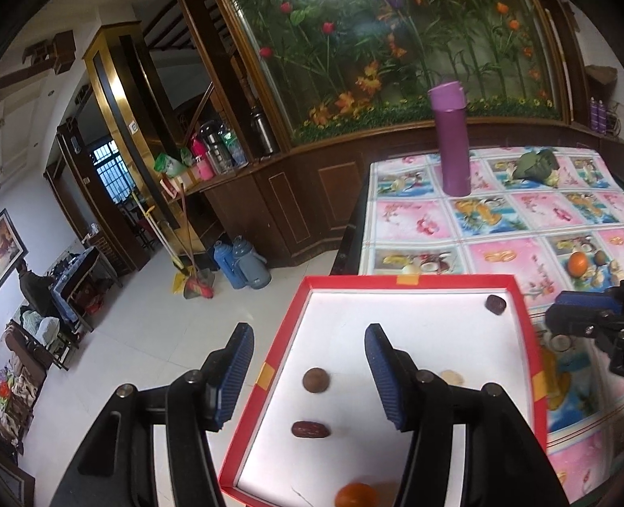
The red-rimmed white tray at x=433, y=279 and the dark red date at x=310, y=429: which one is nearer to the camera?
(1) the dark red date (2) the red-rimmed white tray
(1)
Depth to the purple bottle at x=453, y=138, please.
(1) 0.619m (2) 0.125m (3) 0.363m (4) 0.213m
(3)
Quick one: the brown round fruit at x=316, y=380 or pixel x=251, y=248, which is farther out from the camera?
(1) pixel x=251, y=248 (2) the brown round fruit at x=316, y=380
(1)
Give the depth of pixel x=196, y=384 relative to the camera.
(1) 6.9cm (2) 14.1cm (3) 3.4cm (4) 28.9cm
(1)
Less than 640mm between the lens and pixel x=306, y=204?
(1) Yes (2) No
(2)
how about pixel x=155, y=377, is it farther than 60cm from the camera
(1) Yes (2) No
(1)
